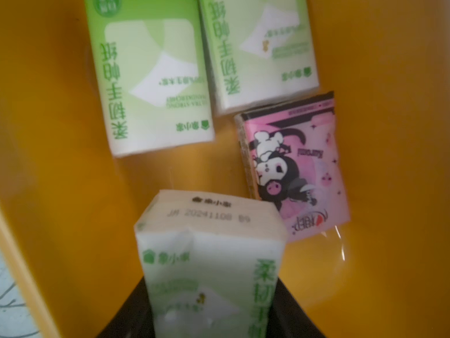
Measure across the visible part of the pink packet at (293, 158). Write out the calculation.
True size: about 7.2 cm
Opposite edges: (283, 103), (309, 236)
Size in the image = sqrt((309 - 283)^2 + (236 - 103)^2) = 136 px
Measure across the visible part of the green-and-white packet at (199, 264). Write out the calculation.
True size: about 4.4 cm
Opposite edges: (141, 264), (280, 264)
Size in the image = 280 - 141 = 139 px
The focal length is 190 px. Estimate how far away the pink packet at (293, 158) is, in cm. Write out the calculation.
Depth = focal length * true size / size in the image = 190 * 7.2 / 136 = 10.1 cm
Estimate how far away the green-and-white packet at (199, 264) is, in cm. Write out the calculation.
Depth = focal length * true size / size in the image = 190 * 4.4 / 139 = 6.0 cm
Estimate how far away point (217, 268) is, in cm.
6.1
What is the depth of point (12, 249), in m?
0.06
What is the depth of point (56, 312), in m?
0.07
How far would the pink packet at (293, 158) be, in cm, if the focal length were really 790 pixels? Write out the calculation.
Depth = focal length * true size / size in the image = 790 * 7.2 / 136 = 41.8 cm
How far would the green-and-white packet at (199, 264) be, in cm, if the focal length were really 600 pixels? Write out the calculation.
Depth = focal length * true size / size in the image = 600 * 4.4 / 139 = 19.0 cm
